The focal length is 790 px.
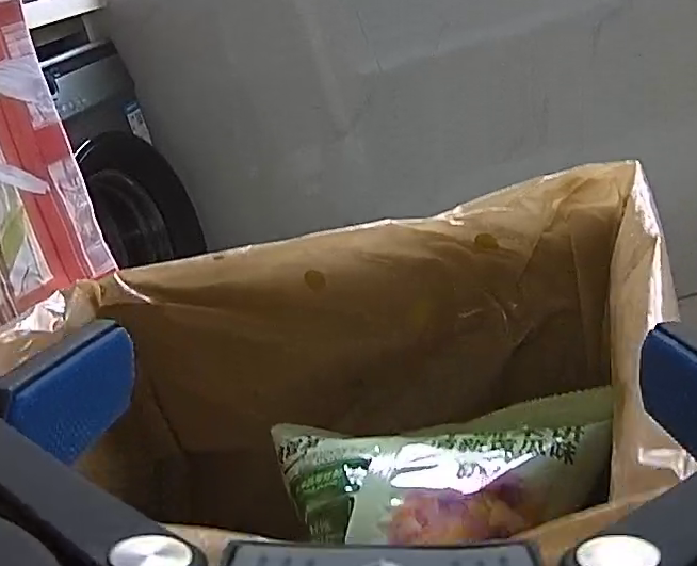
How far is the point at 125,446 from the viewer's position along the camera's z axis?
41.7cm

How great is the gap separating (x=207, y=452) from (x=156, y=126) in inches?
50.80

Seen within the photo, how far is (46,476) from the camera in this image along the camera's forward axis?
0.240 ft

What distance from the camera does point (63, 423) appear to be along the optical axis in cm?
10.9

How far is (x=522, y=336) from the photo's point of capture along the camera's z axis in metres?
0.342

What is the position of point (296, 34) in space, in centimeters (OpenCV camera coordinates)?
(-10.1, -47.1, 146.7)

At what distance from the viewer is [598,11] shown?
1336 mm

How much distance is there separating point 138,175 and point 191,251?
0.192 metres

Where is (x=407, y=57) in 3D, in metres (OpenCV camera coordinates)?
(0.110, -0.421, 1.445)

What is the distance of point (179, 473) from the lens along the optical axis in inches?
17.00

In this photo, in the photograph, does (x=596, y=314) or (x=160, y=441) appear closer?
(x=596, y=314)

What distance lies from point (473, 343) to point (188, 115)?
1.347 m

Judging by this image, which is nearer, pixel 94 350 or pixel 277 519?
pixel 94 350

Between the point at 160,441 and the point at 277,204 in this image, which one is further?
the point at 277,204

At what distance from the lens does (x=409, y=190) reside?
1.565 meters

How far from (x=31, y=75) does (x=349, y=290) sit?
65.7cm

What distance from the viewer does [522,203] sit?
32.4 cm
